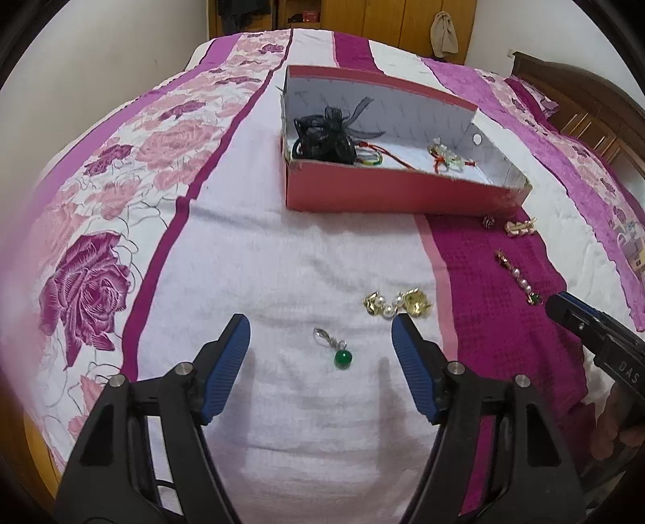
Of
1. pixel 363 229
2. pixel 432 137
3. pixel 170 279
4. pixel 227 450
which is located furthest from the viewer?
pixel 432 137

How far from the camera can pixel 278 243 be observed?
0.168 metres

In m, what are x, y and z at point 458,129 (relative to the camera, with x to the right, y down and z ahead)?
(0.206, -0.186, 0.285)

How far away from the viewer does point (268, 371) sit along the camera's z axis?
12.1 cm

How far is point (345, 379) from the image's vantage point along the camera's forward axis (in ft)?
0.402

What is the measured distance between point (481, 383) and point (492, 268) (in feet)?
0.484

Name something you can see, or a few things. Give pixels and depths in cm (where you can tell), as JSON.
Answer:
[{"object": "wooden headboard", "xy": [584, 108]}, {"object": "small dark charm", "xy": [489, 222], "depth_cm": 20.2}, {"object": "pink hair clip", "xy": [520, 227], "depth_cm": 20.4}, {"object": "beaded bracelet", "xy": [445, 157]}, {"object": "green bead pendant", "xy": [341, 355], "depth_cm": 12.7}, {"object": "red shoebox", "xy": [386, 193], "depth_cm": 17.7}]

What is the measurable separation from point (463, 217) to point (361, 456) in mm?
215

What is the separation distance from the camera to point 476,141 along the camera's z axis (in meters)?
0.274

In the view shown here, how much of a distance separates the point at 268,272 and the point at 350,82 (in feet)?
0.773

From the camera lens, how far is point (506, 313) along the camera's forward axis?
147mm

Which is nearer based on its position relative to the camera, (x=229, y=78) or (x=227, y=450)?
(x=227, y=450)

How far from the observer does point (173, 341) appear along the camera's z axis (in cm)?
12.1

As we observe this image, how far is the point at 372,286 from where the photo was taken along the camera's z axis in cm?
15.5

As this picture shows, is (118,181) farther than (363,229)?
Yes

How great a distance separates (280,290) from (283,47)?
1090mm

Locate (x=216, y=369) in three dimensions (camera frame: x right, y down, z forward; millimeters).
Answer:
(-35, 39, 74)

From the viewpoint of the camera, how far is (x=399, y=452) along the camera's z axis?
9.6cm
